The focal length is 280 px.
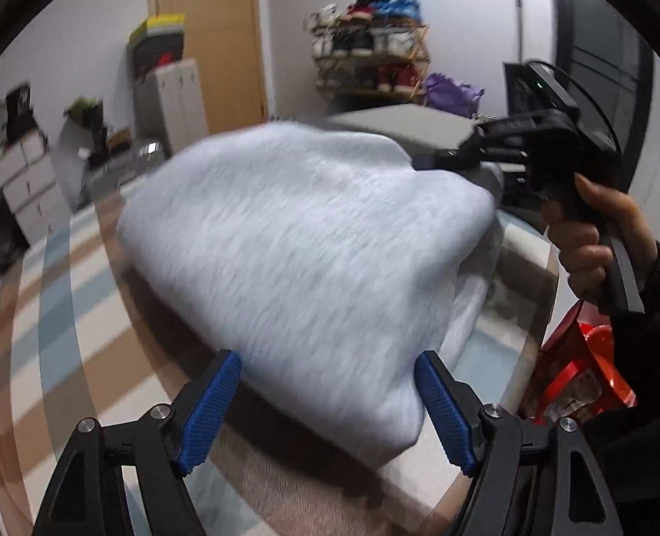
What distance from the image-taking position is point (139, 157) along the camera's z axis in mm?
1044

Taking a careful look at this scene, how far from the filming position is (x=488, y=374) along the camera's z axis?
156 millimetres

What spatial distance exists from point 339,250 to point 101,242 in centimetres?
35.1

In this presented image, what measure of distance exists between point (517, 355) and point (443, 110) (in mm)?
1192

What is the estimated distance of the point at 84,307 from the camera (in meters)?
0.205

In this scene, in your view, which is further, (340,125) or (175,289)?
(340,125)

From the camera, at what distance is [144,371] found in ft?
0.515

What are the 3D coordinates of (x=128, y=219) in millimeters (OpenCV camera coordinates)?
(-162, -42, 187)

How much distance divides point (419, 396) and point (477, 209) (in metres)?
0.108

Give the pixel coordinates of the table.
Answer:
(51, 317)

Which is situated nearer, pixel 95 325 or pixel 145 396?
pixel 145 396

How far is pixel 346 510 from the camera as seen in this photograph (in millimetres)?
103

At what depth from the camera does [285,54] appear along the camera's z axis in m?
1.676

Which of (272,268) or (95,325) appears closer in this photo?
(272,268)

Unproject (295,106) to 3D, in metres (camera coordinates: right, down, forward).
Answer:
(-0.258, -1.216, 1.891)

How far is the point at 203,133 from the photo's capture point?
1401 mm

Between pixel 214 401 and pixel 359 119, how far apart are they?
1.586ft

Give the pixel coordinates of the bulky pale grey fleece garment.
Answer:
(310, 254)

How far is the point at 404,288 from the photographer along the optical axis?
0.367ft
